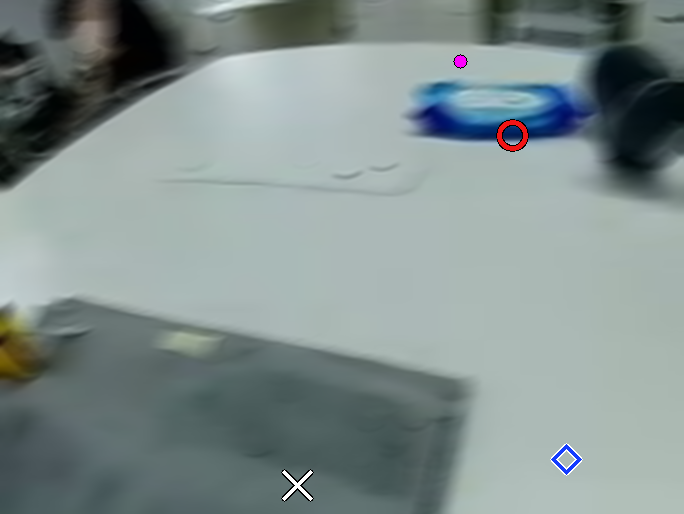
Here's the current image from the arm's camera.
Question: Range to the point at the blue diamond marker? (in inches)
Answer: 7.2

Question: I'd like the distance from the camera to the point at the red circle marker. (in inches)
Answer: 18.0

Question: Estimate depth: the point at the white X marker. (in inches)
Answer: 7.8

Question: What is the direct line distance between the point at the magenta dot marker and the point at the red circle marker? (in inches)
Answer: 13.5

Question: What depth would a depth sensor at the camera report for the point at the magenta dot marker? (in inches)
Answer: 28.8

